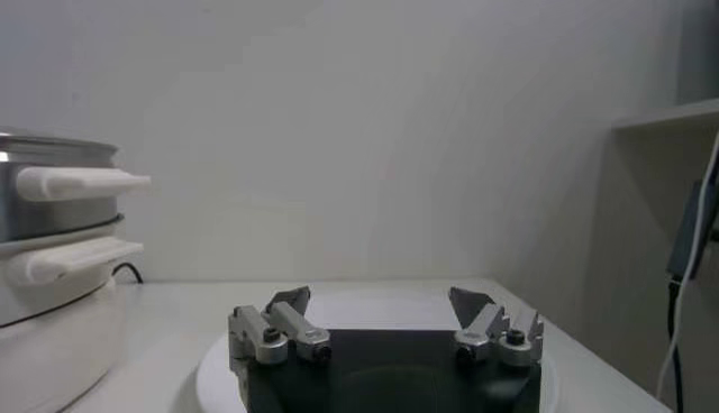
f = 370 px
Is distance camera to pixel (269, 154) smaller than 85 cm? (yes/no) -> yes
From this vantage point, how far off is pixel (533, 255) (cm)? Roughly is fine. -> Somewhere near 68 cm.
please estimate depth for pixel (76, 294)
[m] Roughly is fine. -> It's about 0.30 m away.
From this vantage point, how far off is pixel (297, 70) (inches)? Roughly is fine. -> The depth is 25 in.
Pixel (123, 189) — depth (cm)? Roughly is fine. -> I'd say 30 cm.
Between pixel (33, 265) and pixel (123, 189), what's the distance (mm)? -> 83 mm or so.
